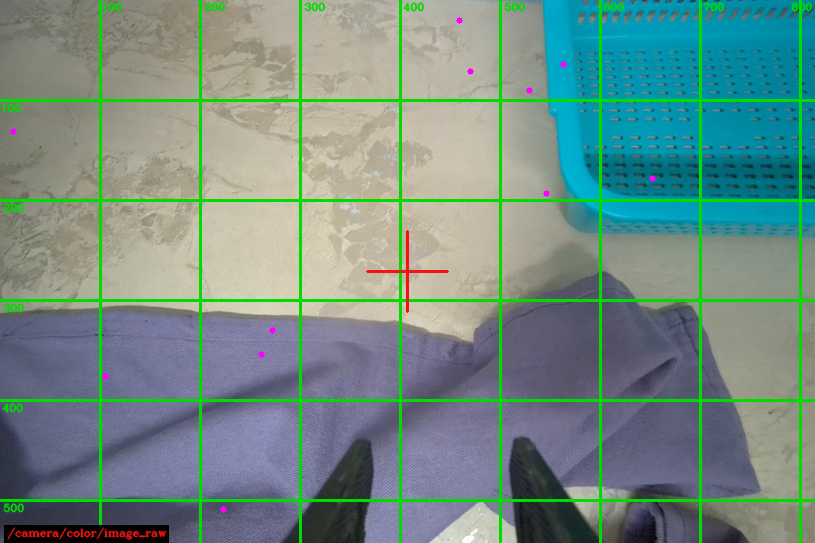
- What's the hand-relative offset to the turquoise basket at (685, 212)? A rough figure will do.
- To get to the turquoise basket at (685, 212): 0.13 m right, 0.04 m up and 0.10 m forward.
